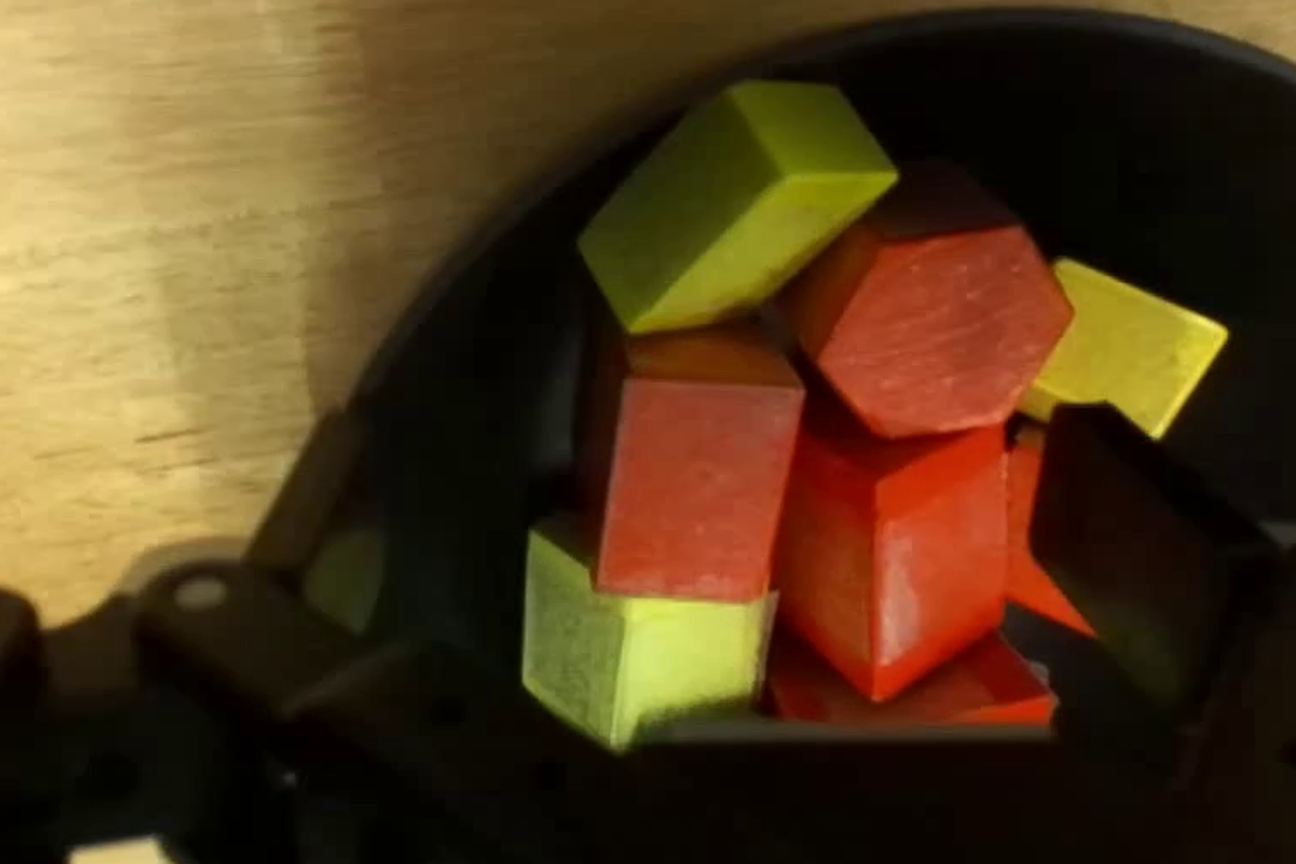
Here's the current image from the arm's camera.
Question: If paint floods the photo upward from the bottom, does the small yellow block at (635, 660) stay clear of it longer than the red block at (924, 306)?
Answer: no

Question: To get the small yellow block at (635, 660) sliding toward the red block at (924, 306), which side of it do I hit, right or left, camera view?
Answer: left

Question: Which way should the red block at (924, 306) slide to get farther from the centre of the photo, left or right?
Answer: right

